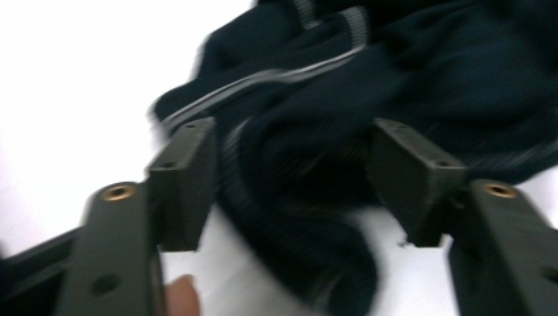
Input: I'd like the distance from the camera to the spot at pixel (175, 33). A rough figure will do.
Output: 9in from the camera.
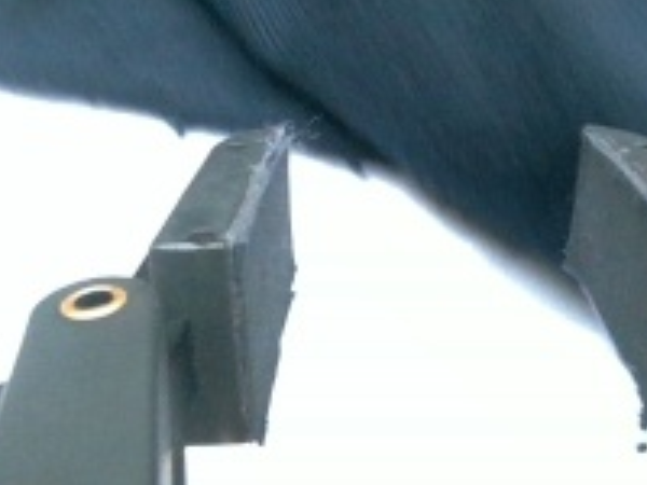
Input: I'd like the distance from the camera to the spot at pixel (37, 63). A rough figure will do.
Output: 6in from the camera.
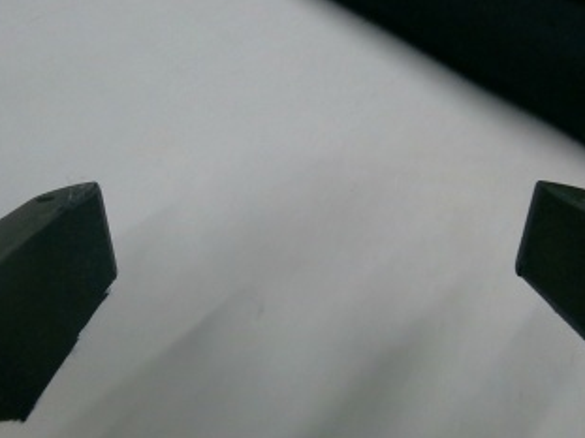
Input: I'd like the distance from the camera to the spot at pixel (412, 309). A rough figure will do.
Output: 5in from the camera.
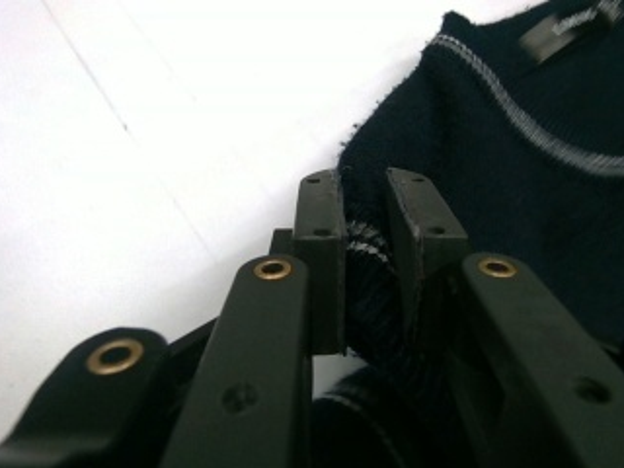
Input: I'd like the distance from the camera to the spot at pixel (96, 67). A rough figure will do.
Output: 8in from the camera.
